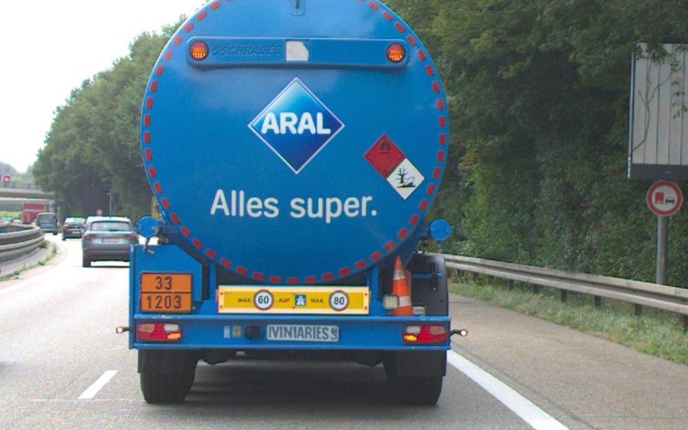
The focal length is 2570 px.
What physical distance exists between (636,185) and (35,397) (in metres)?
31.1

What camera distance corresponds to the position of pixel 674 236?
165 feet

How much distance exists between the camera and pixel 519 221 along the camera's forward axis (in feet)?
235

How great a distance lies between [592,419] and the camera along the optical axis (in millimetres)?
19963

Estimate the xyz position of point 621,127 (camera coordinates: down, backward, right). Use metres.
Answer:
(-1.85, -55.09, 5.94)

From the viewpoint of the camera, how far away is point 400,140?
62.1ft

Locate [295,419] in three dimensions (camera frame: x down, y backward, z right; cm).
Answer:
(155, -1951, -36)

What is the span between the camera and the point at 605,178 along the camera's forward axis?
185ft

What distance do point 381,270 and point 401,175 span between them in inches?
28.8

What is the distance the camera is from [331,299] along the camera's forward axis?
18735 millimetres

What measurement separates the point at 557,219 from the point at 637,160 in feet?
40.7

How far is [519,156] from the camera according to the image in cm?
7160

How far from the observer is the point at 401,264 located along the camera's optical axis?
19.1m

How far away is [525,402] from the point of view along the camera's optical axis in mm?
21970

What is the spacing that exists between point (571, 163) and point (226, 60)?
132 ft

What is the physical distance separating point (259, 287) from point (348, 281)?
1014 millimetres

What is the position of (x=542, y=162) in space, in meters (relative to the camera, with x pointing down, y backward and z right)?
(-1.36, -67.34, 5.21)
